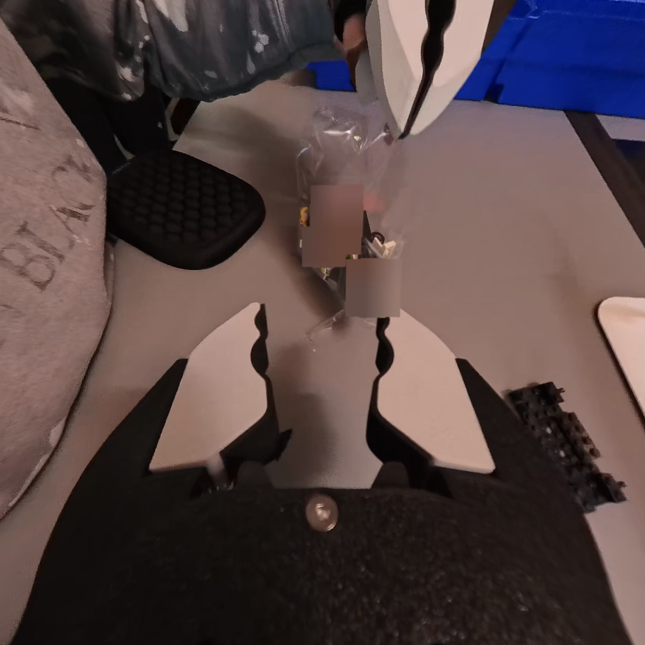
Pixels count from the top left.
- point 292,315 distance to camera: 24.5 cm
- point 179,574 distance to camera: 4.2 cm
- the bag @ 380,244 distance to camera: 20.0 cm
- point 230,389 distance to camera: 8.0 cm
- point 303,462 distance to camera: 19.1 cm
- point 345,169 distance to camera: 19.3 cm
